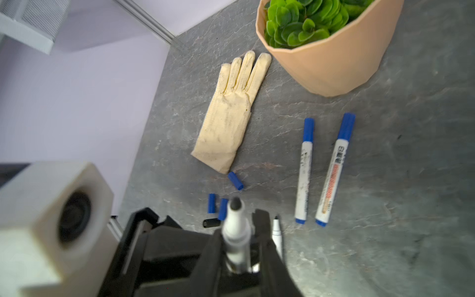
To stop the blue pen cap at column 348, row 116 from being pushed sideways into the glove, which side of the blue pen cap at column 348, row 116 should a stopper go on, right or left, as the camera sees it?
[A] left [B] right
A
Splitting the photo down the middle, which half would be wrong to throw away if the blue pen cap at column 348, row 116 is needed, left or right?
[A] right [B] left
A
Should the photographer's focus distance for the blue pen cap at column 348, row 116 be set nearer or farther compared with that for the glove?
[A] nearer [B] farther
A
